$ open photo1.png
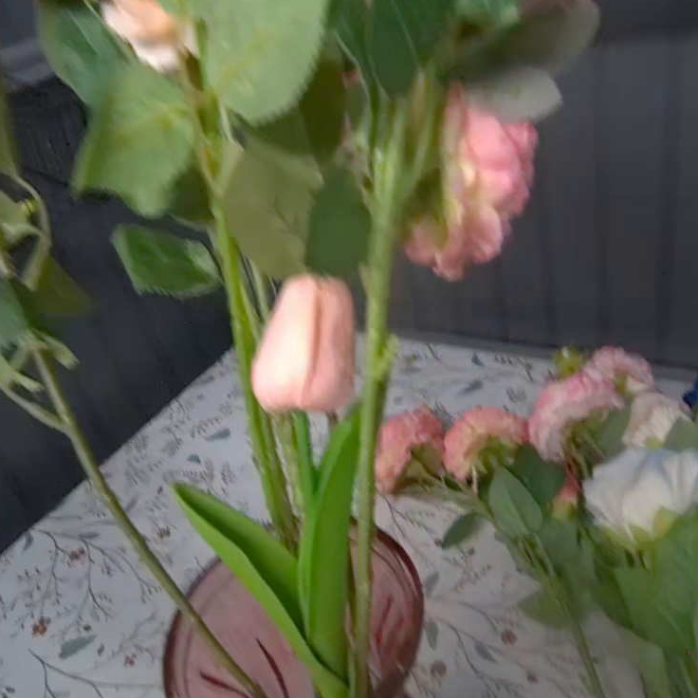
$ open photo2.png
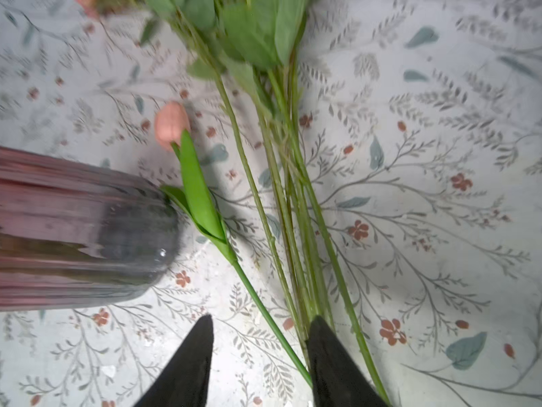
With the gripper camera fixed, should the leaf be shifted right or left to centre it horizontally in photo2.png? left
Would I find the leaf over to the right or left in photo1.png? left
